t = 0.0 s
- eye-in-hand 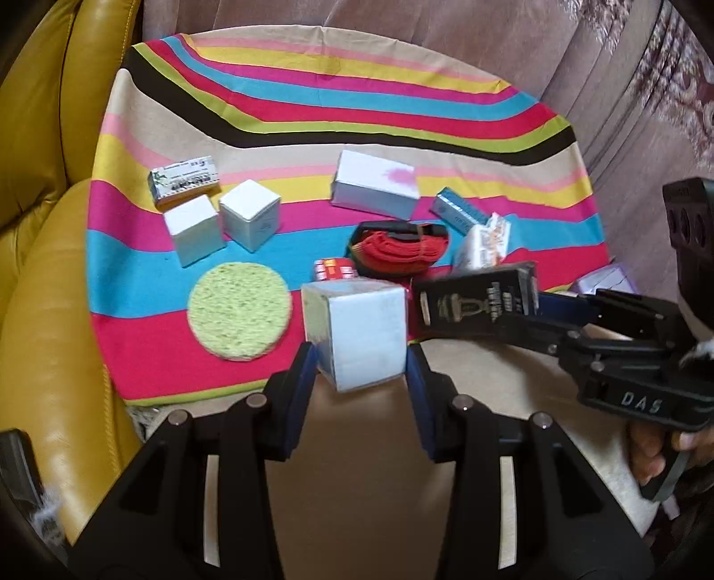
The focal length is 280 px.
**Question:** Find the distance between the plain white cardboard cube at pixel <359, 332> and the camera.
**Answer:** roughly 10.3 cm

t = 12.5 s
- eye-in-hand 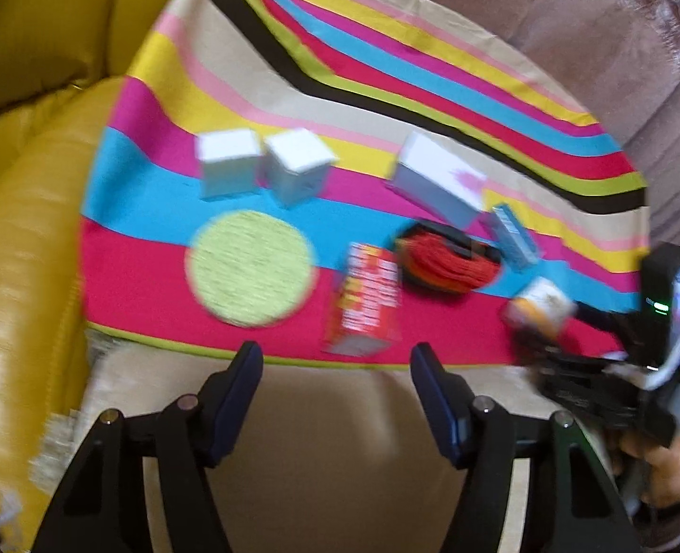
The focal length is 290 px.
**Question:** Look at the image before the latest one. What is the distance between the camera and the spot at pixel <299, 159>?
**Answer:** roughly 32.3 cm

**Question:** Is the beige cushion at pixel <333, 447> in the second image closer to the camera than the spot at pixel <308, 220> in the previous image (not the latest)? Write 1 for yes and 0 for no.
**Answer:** 1

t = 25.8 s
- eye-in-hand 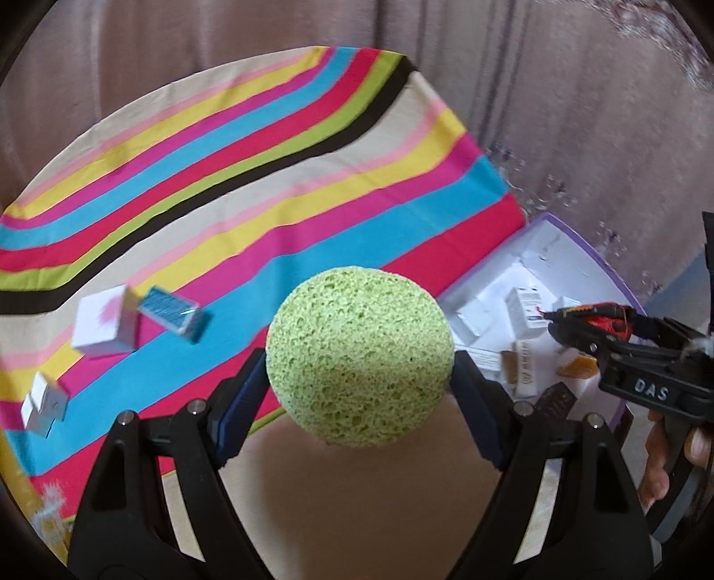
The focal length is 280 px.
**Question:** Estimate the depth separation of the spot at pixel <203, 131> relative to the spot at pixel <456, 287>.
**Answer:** roughly 15.7 cm

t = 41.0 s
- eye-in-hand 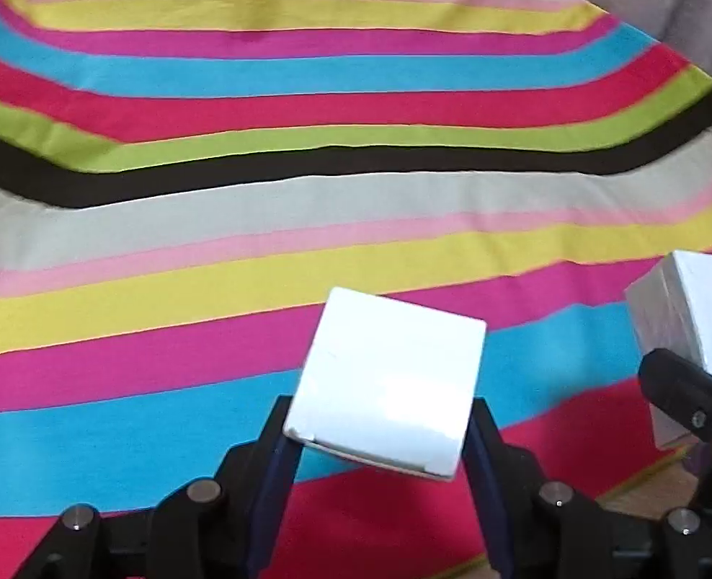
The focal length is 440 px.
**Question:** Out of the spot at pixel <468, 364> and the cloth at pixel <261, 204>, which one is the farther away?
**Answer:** the cloth at pixel <261, 204>

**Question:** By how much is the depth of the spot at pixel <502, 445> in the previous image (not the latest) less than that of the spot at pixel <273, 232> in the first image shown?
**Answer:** 17.9 cm

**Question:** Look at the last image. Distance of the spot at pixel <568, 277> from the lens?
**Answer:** roughly 31.4 cm

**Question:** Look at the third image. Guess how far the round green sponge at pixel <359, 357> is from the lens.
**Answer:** roughly 10.3 cm

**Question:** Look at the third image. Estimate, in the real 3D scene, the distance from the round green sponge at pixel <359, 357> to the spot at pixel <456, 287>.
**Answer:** roughly 18.7 cm

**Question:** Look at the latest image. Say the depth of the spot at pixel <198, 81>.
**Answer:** roughly 41.8 cm

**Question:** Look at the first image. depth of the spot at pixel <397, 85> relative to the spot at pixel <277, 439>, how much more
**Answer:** roughly 44.5 cm

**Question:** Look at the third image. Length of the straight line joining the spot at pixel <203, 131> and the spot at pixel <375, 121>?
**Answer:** roughly 33.6 cm

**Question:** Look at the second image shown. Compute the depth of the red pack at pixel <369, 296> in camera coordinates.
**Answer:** roughly 15.4 cm

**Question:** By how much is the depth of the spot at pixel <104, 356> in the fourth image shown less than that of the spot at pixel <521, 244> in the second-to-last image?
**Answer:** 11.6 cm

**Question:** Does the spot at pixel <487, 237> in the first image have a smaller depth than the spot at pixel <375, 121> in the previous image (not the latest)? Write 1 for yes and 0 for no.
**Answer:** 1

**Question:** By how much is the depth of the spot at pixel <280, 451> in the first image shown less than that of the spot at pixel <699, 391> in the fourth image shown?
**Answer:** 3.4 cm

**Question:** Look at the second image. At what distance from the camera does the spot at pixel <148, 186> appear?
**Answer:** roughly 18.2 cm

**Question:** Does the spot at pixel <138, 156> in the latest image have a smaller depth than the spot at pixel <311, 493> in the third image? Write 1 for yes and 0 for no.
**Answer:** 0

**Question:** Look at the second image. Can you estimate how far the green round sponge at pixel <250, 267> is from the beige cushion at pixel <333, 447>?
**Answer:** roughly 12.0 cm

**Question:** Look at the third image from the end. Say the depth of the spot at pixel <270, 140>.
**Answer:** roughly 18.9 cm

